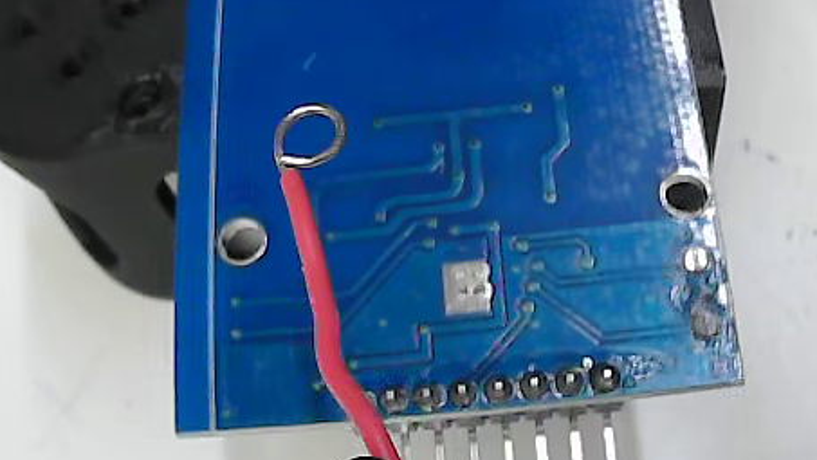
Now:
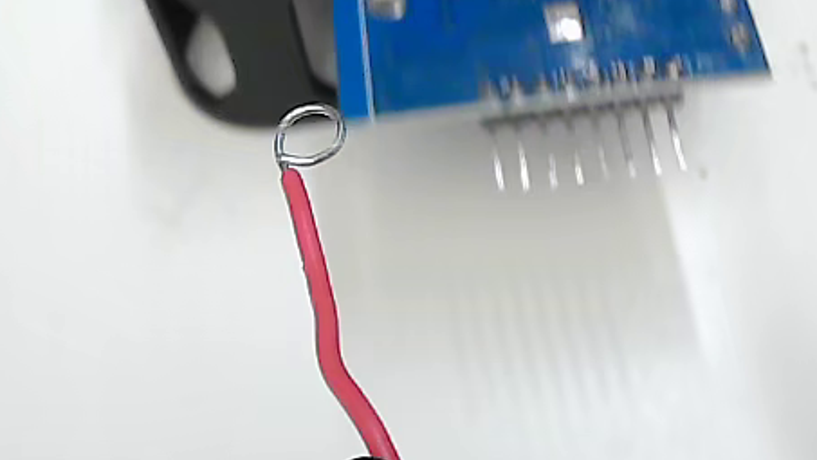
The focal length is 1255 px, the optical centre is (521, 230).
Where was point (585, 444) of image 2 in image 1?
out of view
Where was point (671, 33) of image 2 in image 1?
[611, 312]
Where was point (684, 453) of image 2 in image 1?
out of view
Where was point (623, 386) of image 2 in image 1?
out of view
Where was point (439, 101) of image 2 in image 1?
[295, 405]
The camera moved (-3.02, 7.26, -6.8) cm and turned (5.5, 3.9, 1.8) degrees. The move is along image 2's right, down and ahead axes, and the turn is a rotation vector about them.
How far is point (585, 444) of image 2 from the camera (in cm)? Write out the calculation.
In image 1: out of view, so can't triangulate
Depth by eye ≈ 28.8 cm
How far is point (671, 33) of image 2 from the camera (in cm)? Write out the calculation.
In image 1: (611, 312)
Lens distortion: small
Corrected for the turn = (611, 312) rotated by (-5.5, -3.9, -1.8) degrees = (530, 432)
Parallax in y = 432 − 33 = 399 px
Pixels from centre = 432 − 230 = 202 px
Depth = (focal length × move down − pixels from centre × move ahead) / parallax = (1255 × 7.26 − 202 × (-6.8)) / 399 = (9111.3 − (-1373.6)) / 399 = 10484.9 / 399 = 26.3 cm
